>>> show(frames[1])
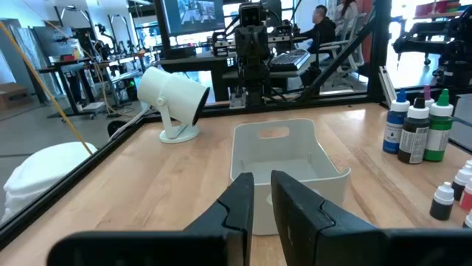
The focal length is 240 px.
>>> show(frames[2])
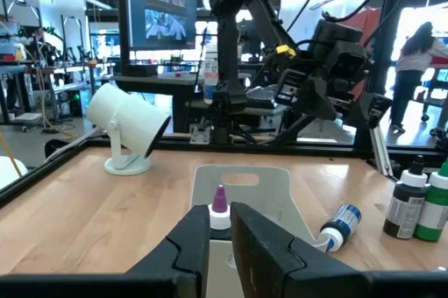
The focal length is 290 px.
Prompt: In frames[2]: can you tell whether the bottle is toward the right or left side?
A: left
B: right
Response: B

